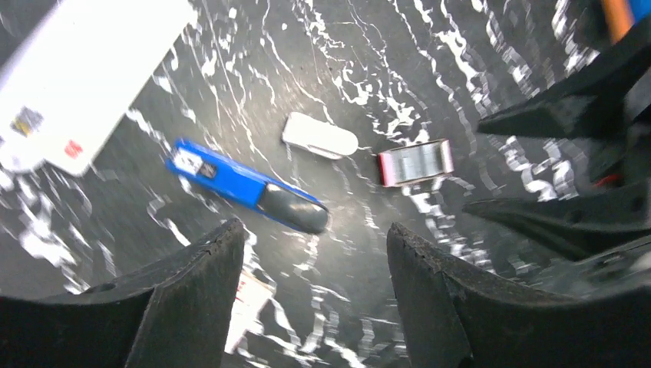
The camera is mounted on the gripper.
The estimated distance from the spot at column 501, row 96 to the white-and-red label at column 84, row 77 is 429 millimeters.
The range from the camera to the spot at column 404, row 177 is 353 millimeters.
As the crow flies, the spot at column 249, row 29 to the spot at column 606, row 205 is 301 millimeters.
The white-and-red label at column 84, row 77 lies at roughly 276 millimeters from the camera.
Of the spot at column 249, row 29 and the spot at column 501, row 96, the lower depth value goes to the spot at column 249, row 29.
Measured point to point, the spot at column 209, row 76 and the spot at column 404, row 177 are 218 millimeters apart.
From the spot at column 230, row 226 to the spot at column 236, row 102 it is 208 millimeters.
